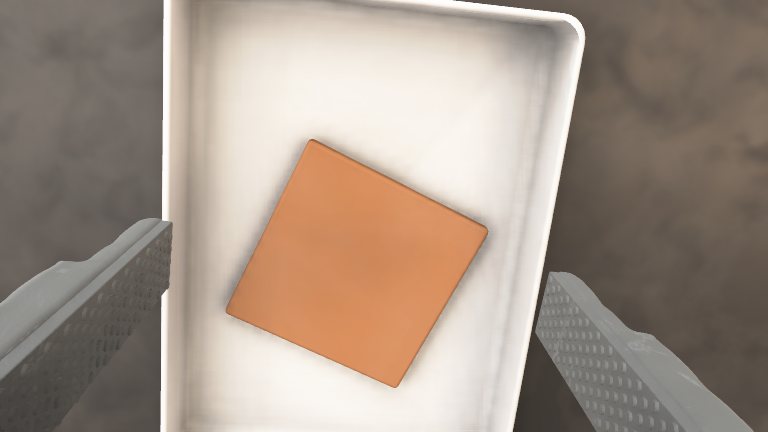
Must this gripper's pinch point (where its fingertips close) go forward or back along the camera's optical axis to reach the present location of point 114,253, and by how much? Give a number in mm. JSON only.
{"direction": "back", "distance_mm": 44}

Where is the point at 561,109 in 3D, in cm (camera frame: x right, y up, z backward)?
(7.2, 4.3, -24.2)

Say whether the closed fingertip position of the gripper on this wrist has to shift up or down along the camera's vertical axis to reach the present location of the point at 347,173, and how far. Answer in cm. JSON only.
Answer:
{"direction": "up", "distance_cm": 4.0}

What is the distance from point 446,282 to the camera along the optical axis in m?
0.279

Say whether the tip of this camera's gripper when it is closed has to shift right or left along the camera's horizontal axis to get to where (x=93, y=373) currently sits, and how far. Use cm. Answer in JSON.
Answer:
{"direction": "left", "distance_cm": 6.2}

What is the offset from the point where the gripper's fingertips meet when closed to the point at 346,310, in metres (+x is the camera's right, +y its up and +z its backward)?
(-0.010, -0.023, -0.074)

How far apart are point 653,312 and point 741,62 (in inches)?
4.91

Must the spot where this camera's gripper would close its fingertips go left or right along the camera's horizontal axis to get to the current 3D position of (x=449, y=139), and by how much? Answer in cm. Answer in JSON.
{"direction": "right", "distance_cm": 3.8}

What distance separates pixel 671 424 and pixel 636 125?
7.14 inches

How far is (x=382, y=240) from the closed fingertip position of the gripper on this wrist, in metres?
0.067

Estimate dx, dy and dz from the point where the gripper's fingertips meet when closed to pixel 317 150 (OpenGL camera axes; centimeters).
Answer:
(-2.1, 5.0, -5.3)

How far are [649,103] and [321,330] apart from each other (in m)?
0.184

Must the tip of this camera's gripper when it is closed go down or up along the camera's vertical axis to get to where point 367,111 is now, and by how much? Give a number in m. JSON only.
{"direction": "up", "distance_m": 0.068}

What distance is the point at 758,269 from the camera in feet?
0.975

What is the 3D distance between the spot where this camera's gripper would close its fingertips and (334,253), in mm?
68

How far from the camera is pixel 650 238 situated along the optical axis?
290mm

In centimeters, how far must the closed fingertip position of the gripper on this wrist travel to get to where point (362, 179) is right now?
6.9

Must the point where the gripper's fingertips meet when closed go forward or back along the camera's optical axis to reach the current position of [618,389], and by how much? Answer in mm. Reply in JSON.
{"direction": "back", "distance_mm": 57}

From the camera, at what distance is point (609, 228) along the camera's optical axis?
288 mm

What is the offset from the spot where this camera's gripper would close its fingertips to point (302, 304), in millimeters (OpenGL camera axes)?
(-30, -20, -73)
